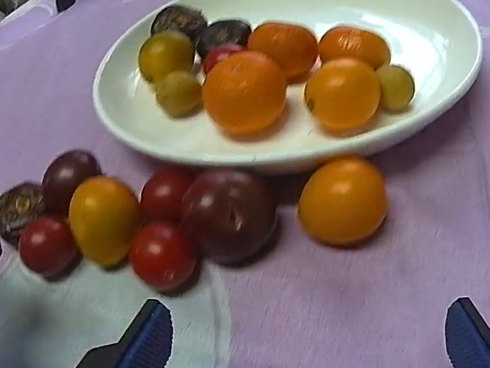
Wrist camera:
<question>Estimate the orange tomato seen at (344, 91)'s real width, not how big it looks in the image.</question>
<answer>39 mm</answer>
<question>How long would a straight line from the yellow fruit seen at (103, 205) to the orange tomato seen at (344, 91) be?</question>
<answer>127 mm</answer>
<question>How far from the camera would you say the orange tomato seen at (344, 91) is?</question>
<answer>209 mm</answer>
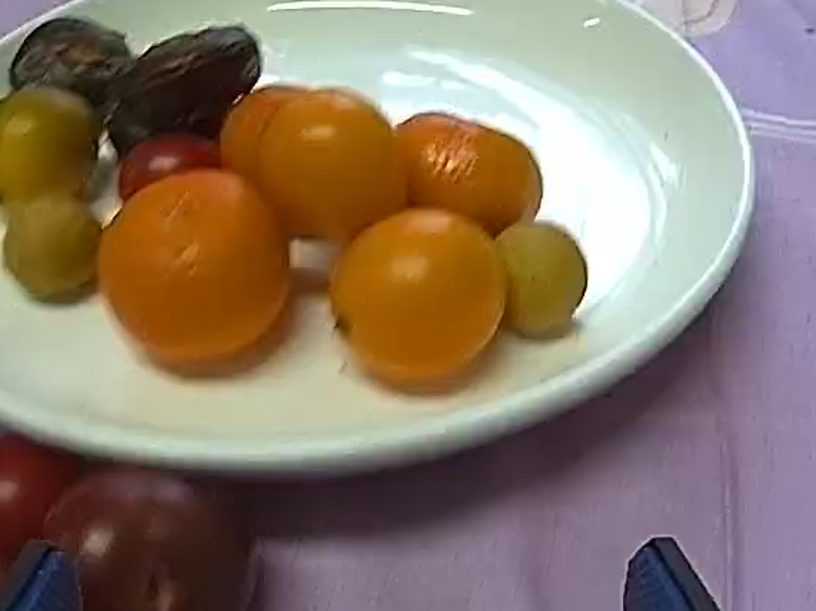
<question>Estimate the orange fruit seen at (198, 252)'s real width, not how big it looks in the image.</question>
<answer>44 mm</answer>
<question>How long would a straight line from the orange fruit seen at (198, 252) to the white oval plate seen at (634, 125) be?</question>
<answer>154 mm</answer>
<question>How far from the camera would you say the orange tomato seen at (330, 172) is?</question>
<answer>207 mm</answer>
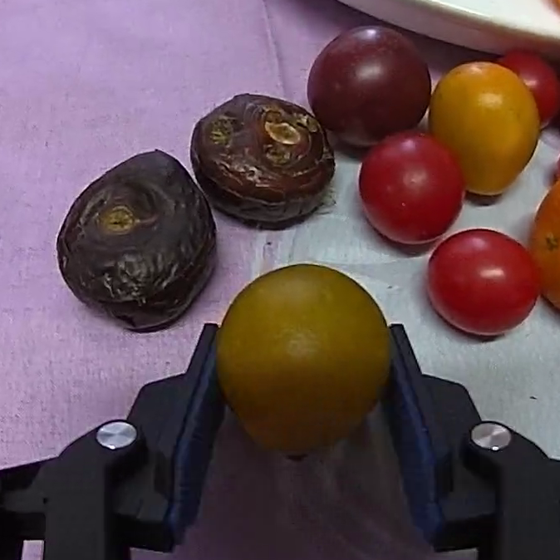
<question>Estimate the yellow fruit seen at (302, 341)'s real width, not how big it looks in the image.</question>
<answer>37 mm</answer>
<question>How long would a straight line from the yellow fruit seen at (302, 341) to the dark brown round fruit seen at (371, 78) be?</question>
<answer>86 mm</answer>
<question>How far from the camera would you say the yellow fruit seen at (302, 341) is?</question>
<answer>95 mm</answer>
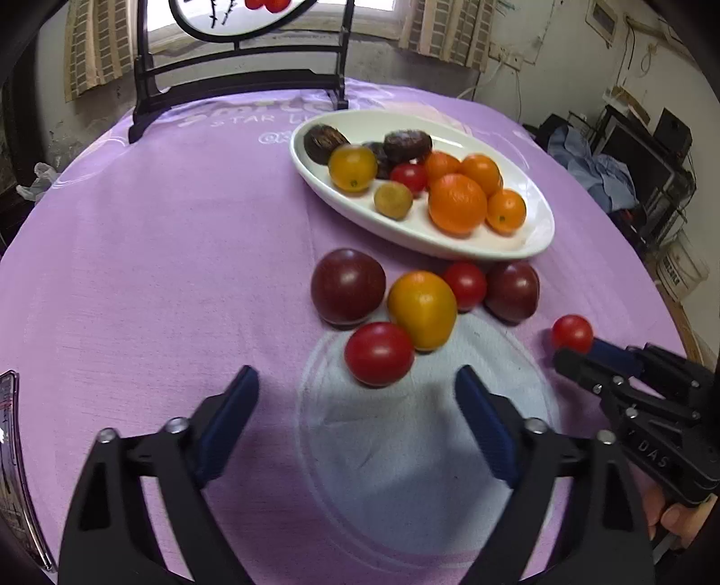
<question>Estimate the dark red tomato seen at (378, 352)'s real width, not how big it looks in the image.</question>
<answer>31 mm</answer>
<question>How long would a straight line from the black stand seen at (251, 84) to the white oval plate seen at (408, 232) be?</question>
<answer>411 mm</answer>
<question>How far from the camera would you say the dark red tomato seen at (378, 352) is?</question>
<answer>118 mm</answer>
